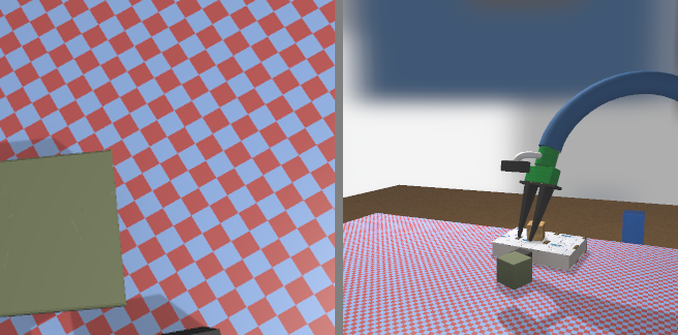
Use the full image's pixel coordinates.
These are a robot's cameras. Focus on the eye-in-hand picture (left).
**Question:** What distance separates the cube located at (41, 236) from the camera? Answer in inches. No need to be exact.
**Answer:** Depth: 6 inches.

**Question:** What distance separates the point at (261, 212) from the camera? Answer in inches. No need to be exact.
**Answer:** Depth: 9 inches.

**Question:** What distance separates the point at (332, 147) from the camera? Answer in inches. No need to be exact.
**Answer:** Depth: 9 inches.

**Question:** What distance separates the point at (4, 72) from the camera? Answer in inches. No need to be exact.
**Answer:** Depth: 9 inches.

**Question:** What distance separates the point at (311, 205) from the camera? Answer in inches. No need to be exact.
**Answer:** Depth: 9 inches.

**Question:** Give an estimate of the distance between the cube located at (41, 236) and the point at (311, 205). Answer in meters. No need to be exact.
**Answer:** Somewhere around 0.12 meters.

